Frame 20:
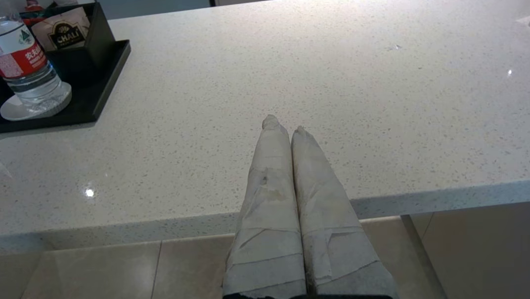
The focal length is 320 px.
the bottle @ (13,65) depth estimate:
44 centimetres
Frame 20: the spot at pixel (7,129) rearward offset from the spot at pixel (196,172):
8 centimetres
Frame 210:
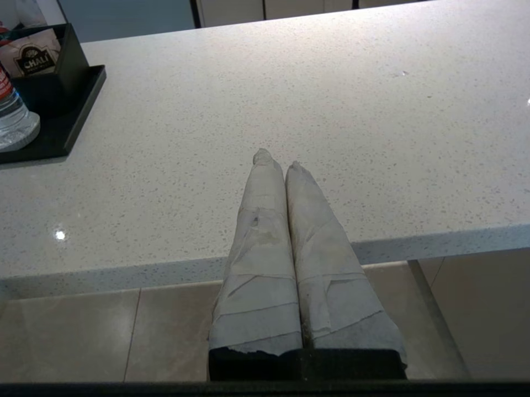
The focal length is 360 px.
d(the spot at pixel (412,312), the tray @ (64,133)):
109 centimetres
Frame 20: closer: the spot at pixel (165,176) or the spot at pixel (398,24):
The spot at pixel (165,176)
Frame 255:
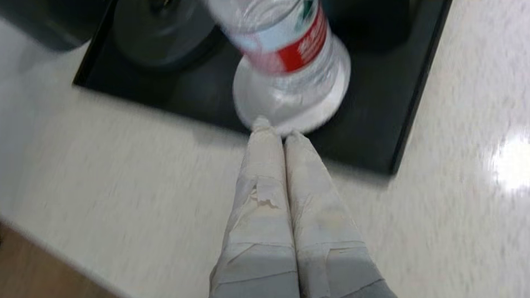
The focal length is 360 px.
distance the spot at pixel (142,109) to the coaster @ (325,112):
19 centimetres
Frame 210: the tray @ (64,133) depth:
49 centimetres
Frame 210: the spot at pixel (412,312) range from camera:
114 centimetres
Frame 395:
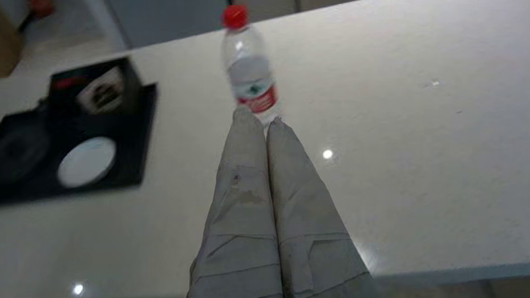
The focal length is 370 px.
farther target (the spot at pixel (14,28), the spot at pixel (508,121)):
The spot at pixel (14,28)
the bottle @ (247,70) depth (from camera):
51 centimetres
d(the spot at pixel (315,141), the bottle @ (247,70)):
16 centimetres
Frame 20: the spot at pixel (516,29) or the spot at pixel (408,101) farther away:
The spot at pixel (516,29)
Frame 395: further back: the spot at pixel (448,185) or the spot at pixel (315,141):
The spot at pixel (315,141)
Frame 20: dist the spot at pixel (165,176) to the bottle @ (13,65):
28 centimetres
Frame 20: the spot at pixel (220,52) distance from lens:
60 centimetres
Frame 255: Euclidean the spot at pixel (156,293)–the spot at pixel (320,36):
26 centimetres
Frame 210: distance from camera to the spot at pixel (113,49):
71 centimetres
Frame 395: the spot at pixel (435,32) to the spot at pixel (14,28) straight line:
297 centimetres
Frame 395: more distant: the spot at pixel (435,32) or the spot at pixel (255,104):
The spot at pixel (435,32)
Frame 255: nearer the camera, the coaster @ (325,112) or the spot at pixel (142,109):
The coaster @ (325,112)
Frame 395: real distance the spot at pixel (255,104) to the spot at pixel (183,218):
20 centimetres
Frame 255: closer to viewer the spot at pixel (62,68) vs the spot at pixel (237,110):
The spot at pixel (237,110)
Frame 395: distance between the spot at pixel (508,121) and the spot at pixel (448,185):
14 centimetres
